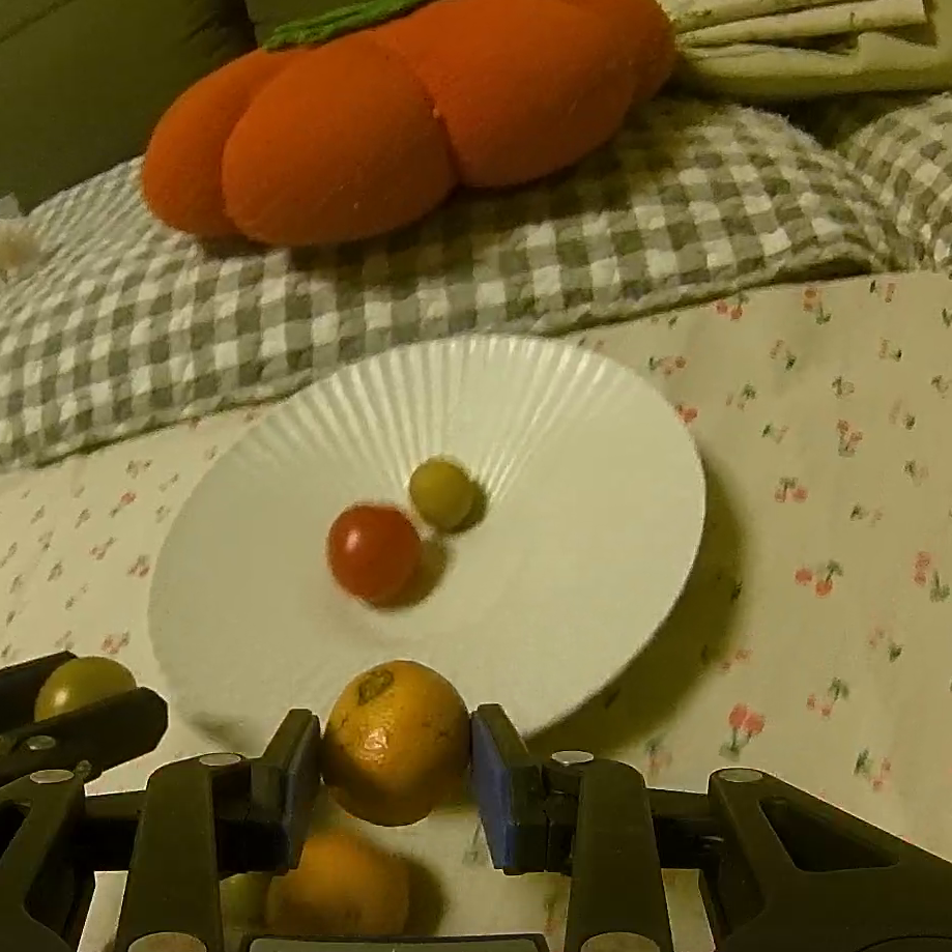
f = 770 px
Which would a tape measure from the camera show a bigger reading for, the bigger orange @ [397, 732] or the red tomato @ [374, 550]?
The red tomato.
If this photo were printed on thin paper and viewed from the printed side, on which side would the cherry-print cloth @ [950, 611] be: left or right?
Right.
Moving the cherry-print cloth @ [950, 611] away from the photo's centre by pulling: which side is the puller on, right or left?
Right.
